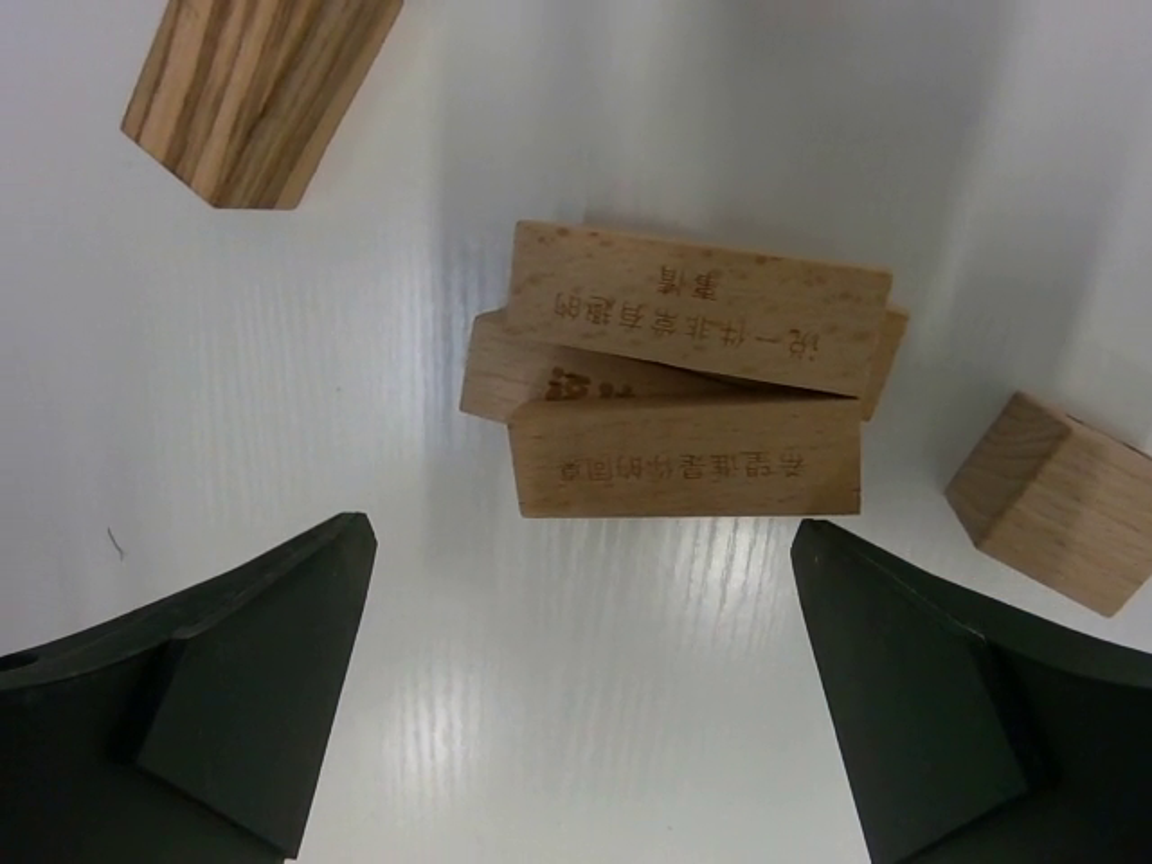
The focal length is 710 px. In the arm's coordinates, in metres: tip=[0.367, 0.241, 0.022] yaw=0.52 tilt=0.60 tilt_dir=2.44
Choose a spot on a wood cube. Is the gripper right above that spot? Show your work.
Wood cube: at (1050, 495)
Where the gripper would land: (587, 522)
Gap right in the picture ≈ 0.091 m
Gap up in the picture ≈ 0.015 m
Picture right, in the arm's axes = (cos(yaw), sin(yaw)) = (cos(0.52), sin(0.52)) = (0.868, 0.497)
Picture up, in the arm's axes = (-sin(yaw), cos(yaw)) = (-0.497, 0.868)
Move = gap right · picture right + gap up · picture up = 0.091 · (0.868, 0.497) + 0.015 · (-0.497, 0.868) = (0.072, 0.058) m
Goal = tip + move = (0.367, 0.241) + (0.072, 0.058) = (0.439, 0.299) m
Distance to move = √(0.072² + 0.058²) = 0.092 m
Lined up (within 0.02 m)? 0.092 ≥ 0.02, so no
